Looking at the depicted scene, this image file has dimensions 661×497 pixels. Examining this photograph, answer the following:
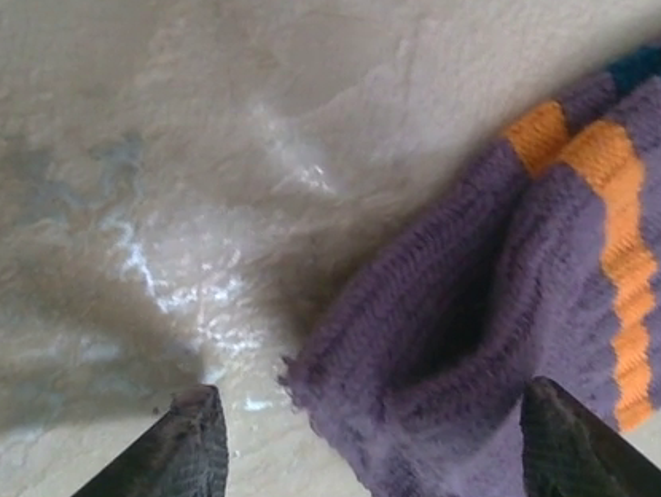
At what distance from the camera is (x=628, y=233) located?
10.4 centimetres

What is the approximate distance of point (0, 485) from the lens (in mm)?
97

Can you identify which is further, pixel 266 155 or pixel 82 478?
pixel 82 478

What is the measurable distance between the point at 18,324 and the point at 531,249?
0.072 meters

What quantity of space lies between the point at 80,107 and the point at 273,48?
0.023 meters

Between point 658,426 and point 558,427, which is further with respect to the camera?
point 658,426

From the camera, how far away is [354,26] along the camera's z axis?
75 mm

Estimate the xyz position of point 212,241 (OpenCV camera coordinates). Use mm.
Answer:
(-16, -1, 86)

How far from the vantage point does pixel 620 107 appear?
9.3 centimetres

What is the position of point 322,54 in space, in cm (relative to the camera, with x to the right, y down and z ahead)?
(-0.1, -2.4, 7.6)

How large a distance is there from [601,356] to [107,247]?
0.096 m

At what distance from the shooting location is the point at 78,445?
0.324ft

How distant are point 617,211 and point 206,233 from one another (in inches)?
2.56

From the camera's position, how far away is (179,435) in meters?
0.080

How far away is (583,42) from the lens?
0.295ft

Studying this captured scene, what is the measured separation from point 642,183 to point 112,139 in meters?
0.080

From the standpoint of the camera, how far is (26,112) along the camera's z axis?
0.219 feet

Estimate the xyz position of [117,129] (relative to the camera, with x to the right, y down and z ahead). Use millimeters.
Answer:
(-25, -14, 72)

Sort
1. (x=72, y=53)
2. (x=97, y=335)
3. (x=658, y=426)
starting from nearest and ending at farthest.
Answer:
(x=72, y=53) → (x=97, y=335) → (x=658, y=426)

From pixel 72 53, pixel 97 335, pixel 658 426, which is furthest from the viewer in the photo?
pixel 658 426

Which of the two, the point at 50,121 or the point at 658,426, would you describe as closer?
the point at 50,121

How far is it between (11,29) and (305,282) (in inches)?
2.07

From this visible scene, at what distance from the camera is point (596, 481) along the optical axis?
0.068 m
